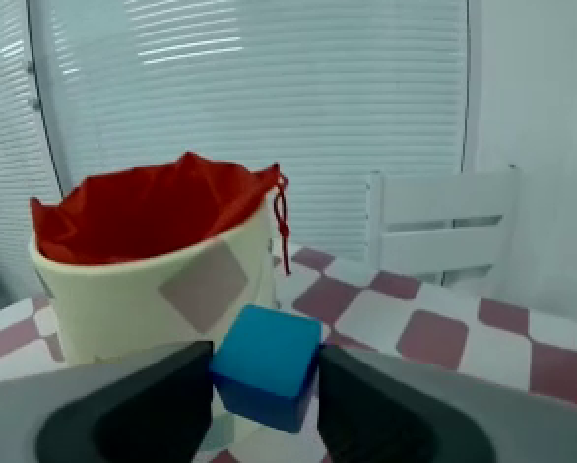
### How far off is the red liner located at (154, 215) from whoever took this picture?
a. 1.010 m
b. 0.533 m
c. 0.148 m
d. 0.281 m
d.

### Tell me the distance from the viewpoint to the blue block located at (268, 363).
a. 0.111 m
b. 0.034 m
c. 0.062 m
a.

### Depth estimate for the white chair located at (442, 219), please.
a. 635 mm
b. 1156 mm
a.

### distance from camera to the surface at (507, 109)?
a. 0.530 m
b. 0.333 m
a.

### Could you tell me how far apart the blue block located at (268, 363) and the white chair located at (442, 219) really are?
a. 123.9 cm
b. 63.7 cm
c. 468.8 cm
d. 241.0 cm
b.

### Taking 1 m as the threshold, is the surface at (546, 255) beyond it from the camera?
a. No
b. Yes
a.

